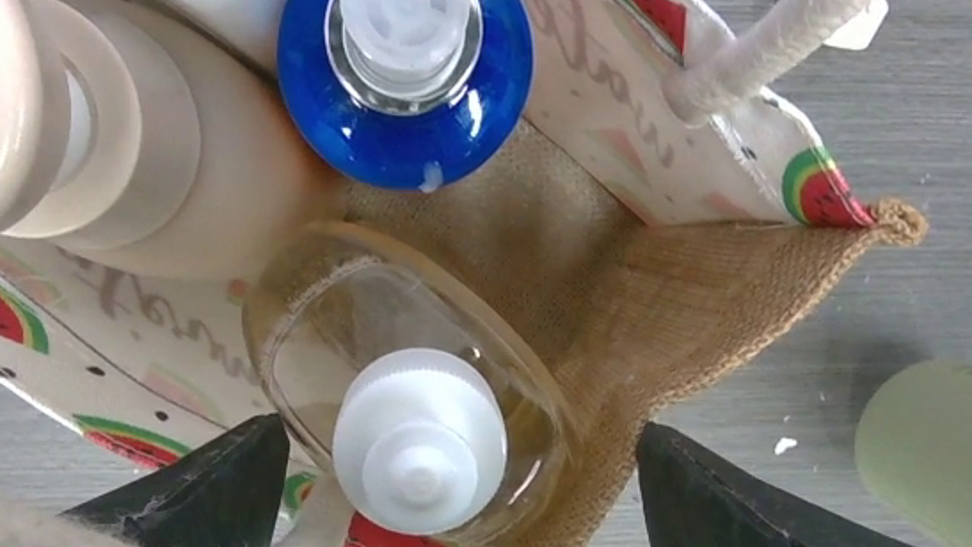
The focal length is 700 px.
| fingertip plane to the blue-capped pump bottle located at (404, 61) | 2 centimetres |
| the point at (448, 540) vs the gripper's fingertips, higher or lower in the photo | lower |
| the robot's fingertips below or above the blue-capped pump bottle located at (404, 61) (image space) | below |
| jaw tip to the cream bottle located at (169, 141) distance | 8 centimetres |
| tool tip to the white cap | 4 centimetres |
